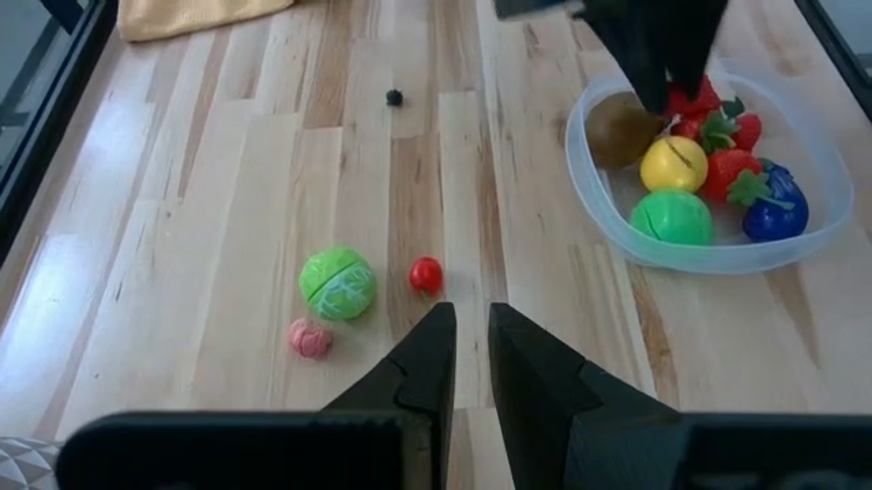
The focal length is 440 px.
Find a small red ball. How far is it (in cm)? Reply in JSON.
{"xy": [425, 274], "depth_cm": 30.1}
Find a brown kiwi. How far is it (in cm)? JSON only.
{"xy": [626, 125], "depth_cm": 31.5}
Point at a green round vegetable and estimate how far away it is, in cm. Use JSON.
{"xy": [335, 283], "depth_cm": 27.9}
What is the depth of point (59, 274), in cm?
34.0
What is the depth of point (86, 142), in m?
0.403
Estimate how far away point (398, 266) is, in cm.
32.3
